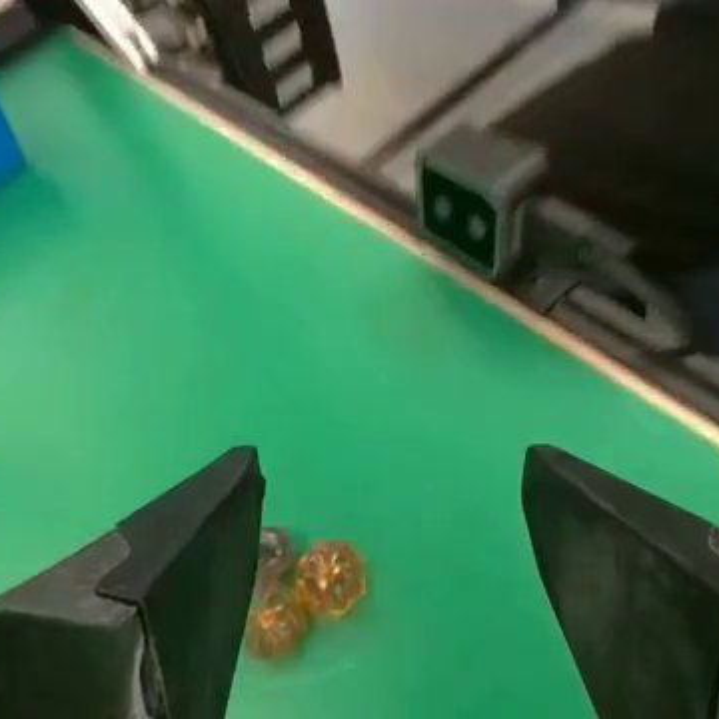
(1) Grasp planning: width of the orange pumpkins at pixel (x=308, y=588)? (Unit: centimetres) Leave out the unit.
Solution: 2.2
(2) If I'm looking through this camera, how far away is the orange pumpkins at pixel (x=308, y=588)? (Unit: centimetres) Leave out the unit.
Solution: 20.6
